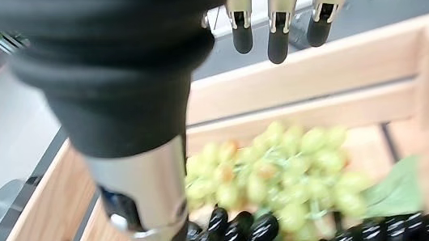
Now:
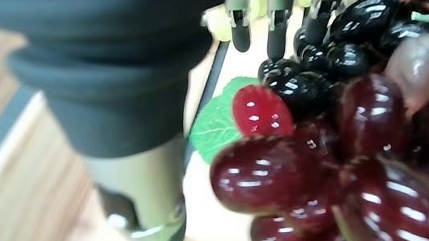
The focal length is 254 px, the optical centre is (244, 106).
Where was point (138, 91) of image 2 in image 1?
on the gripper
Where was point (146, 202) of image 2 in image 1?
on the gripper
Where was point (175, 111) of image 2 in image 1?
on the gripper
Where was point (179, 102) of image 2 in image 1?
on the gripper
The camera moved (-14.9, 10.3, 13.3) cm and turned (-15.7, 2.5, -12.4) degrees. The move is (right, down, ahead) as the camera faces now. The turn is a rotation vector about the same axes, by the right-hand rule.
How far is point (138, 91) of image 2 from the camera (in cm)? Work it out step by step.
Match in image 1: it moves with the camera, so can't triangulate
Depth by eye ≈ 5.4 cm
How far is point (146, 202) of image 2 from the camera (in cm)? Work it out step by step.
Match in image 1: it moves with the camera, so can't triangulate
Depth by eye ≈ 7.2 cm
